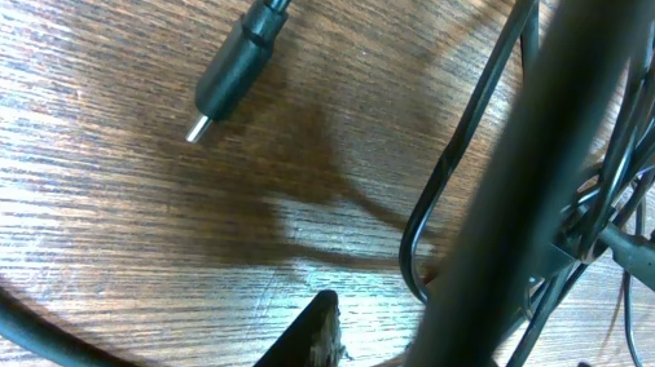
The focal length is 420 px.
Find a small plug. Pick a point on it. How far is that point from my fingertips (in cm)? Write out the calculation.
Where the fingertips would meet: at (382, 313), depth ≈ 9.5 cm
Small plug: at (237, 65), depth ≈ 7.2 cm
Ahead = object depth - fingertip depth = 7.2 - 9.5 = -2.3 cm
Right of the fingertips ≈ -2.5 cm
Down from the fingertips ≈ -5.1 cm
Straight-line distance = √(ahead² + right² + down²) = √((-2.3)² + (-2.5)² + (-5.1)²) = 6.1 cm
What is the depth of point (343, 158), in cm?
10.0
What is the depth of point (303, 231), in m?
0.101
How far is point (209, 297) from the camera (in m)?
0.094
